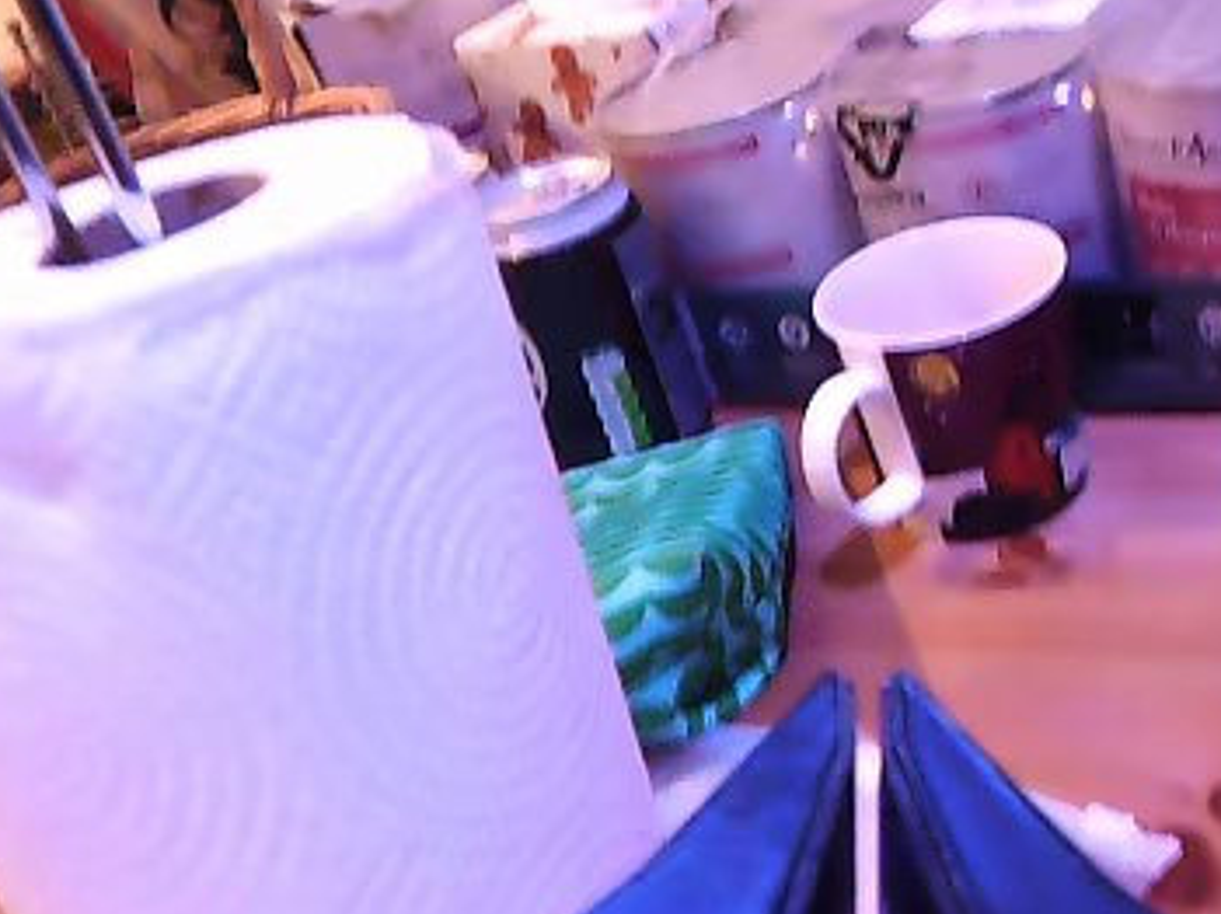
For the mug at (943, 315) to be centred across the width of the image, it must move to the left.
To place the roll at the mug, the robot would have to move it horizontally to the right in the image.
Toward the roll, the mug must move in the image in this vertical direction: down.
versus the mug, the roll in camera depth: closer
